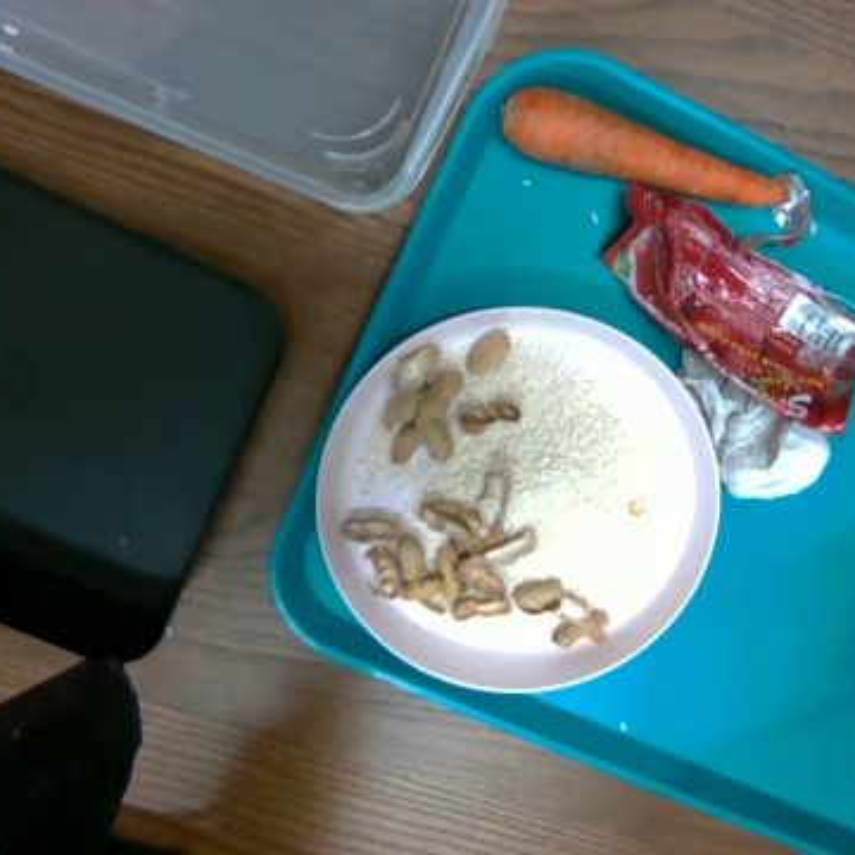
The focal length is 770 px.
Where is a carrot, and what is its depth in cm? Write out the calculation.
Pixel: (564, 129)
Endpoints: (505, 107), (751, 206)
Size in the image = sqrt((751 - 505)^2 + (206 - 107)^2) = 265 px
Real size: about 11.6 cm
Distance = focal length * real size / size in the image = 770 * 11.6 / 265 = 33.7 cm
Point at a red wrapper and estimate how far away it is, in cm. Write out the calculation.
Pixel: (744, 309)
Endpoints: (630, 230), (853, 389)
Size in the image = sqrt((853 - 630)^2 + (389 - 230)^2) = 274 px
Real size: about 12.2 cm
Distance = focal length * real size / size in the image = 770 * 12.2 / 274 = 34.3 cm
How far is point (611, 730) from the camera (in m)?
0.407
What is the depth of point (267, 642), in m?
0.390
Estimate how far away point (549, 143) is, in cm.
32.1
